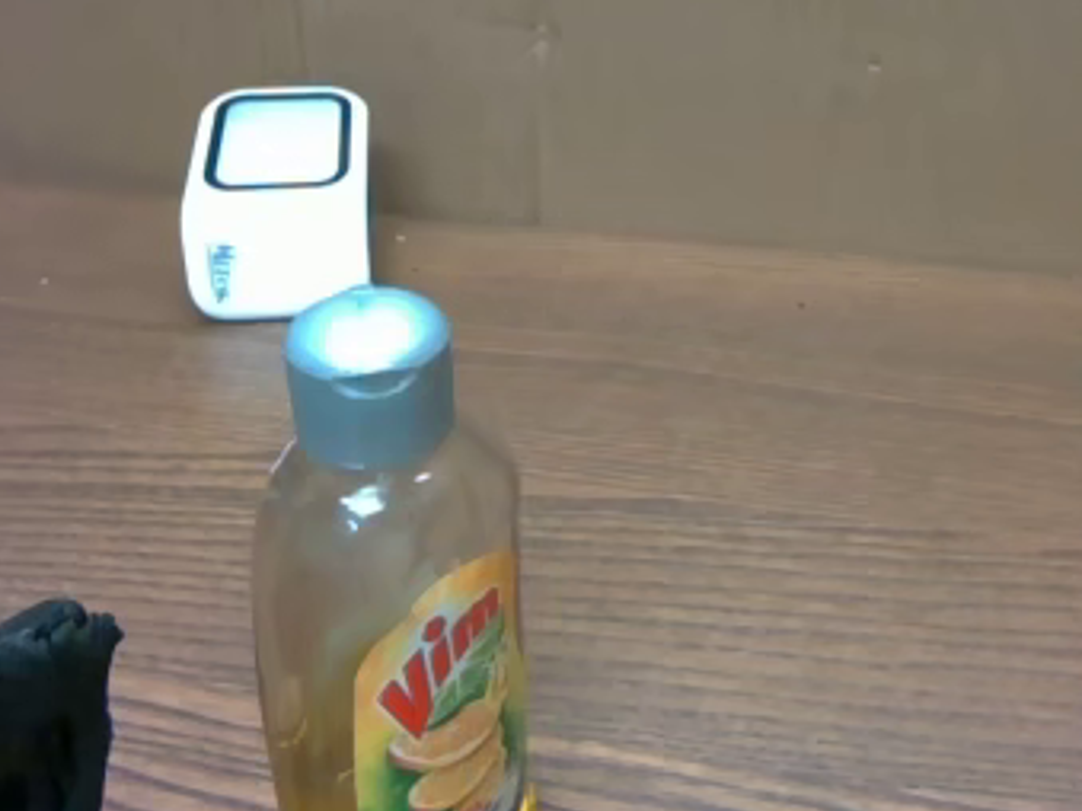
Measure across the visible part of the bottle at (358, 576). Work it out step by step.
True size ≈ 5.2 cm
Endpoints: (252, 582), (513, 569)
Size in the image = √((513 − 252)² + (582 − 569)²) = 261 px
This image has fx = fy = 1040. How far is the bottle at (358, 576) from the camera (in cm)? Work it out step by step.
Depth = focal length × true size ÷ size in the image = 1040 × 5.2 ÷ 261 = 20.7 cm
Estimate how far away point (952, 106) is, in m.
0.582
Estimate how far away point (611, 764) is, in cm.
29.8
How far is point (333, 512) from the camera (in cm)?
19.6
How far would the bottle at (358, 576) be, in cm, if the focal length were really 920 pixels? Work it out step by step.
Depth = focal length × true size ÷ size in the image = 920 × 5.2 ÷ 261 = 18.3 cm
